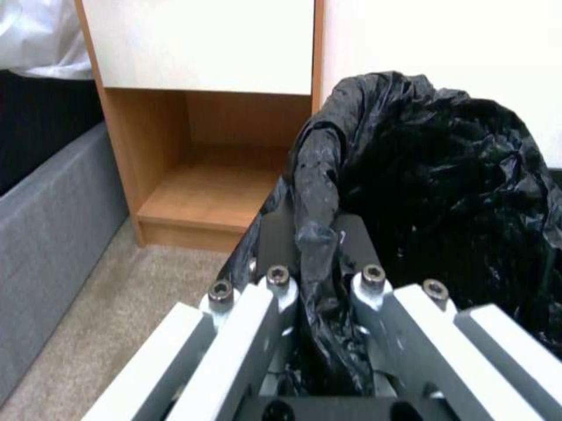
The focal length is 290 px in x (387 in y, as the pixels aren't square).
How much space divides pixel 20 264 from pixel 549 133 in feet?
3.75

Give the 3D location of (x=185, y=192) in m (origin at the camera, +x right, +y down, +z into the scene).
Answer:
(-0.219, -0.032, 0.666)

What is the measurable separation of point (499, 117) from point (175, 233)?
585 mm

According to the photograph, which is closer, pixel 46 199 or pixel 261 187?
pixel 46 199

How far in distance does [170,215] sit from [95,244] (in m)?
0.16

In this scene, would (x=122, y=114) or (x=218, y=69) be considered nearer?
(x=218, y=69)

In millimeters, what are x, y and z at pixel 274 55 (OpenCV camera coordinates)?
(-7, -175, 431)

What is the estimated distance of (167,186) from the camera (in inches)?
26.77

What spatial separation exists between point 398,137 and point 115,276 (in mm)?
591

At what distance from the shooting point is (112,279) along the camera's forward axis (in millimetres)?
576

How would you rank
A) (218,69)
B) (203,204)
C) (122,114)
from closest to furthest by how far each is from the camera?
(218,69), (122,114), (203,204)

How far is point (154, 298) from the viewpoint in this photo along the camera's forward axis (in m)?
0.55

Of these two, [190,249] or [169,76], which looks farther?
[190,249]

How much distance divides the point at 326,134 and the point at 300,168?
23mm

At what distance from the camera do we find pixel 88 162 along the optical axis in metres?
0.57

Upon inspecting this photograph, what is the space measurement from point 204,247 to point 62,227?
0.26 m

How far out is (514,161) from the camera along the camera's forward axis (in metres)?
0.18

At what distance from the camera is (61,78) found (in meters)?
0.49

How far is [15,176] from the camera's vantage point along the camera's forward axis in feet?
1.51

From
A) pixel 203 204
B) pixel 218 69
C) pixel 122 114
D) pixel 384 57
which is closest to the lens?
pixel 218 69

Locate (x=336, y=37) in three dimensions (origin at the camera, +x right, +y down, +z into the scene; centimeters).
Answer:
(14.2, -32.4, 71.2)

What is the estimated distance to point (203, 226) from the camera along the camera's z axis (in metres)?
0.60

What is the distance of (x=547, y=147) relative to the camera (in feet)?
2.42
